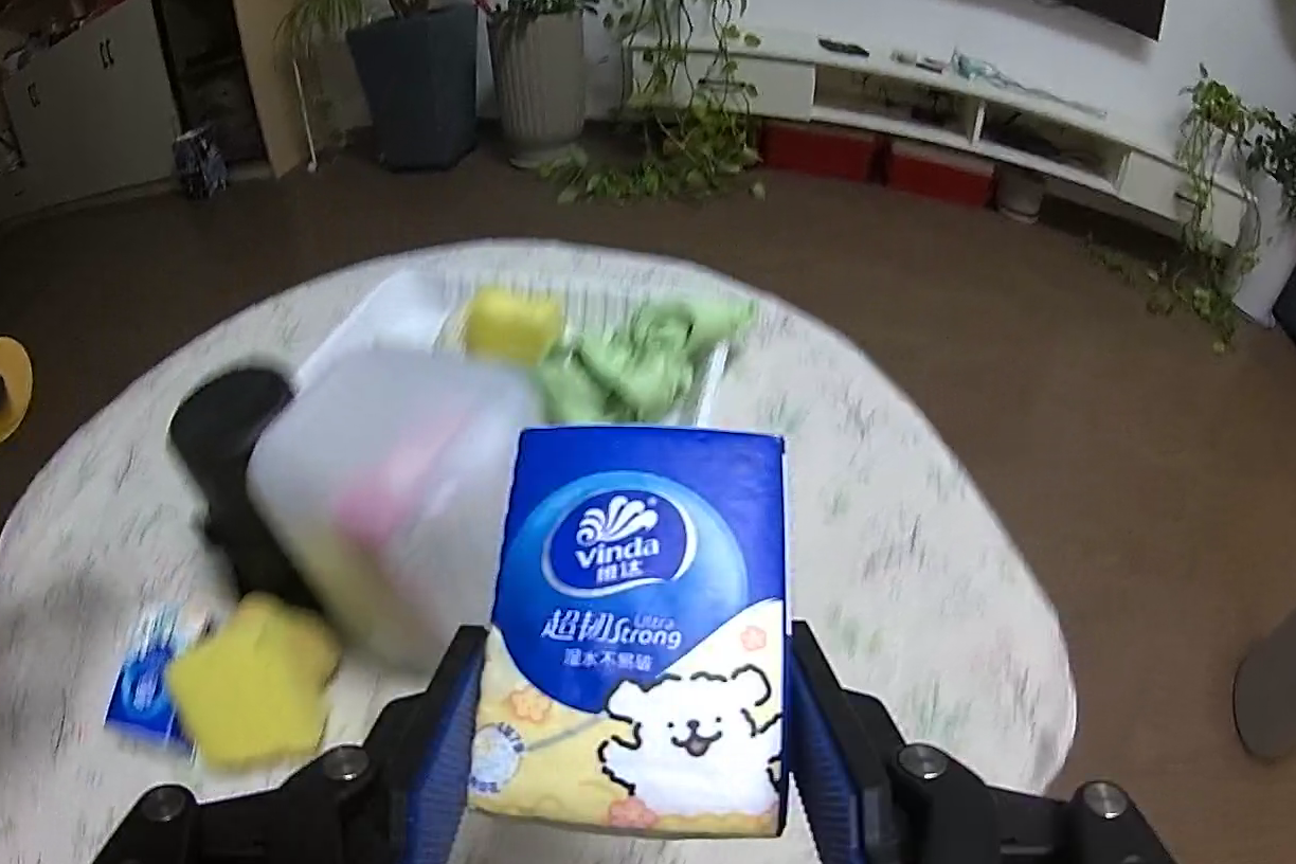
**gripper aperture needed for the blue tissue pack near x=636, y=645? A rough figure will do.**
49mm

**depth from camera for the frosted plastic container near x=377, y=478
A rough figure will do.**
212mm

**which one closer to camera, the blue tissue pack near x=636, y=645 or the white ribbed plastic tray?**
the blue tissue pack

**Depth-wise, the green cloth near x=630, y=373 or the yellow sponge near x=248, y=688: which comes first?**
the yellow sponge

